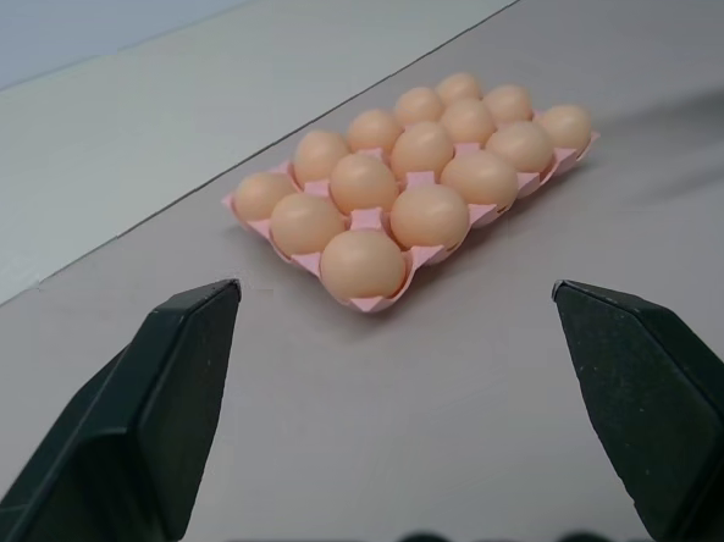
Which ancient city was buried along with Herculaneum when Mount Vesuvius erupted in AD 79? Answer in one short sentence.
The city of Pompeii was buried in that eruption.

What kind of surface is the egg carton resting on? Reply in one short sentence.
It is resting on a plain, smooth grey surface.

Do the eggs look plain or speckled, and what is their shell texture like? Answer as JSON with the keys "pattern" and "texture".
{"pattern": "plain", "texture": "smooth"}

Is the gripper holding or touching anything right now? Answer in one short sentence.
No, the gripper is open and isn't holding or touching anything.

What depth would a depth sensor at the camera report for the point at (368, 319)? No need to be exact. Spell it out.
twenty-five centimetres

